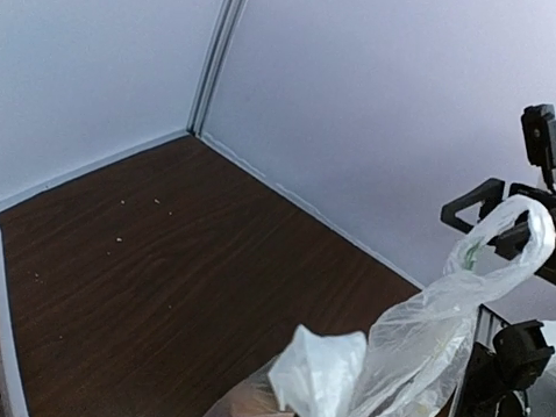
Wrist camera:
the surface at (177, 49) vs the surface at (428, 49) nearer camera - The surface at (428, 49).
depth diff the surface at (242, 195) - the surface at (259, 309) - 19.2 centimeters.
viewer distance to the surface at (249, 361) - 46.5 centimeters.
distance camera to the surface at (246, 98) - 80.3 centimeters.
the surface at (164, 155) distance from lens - 75.2 centimeters.
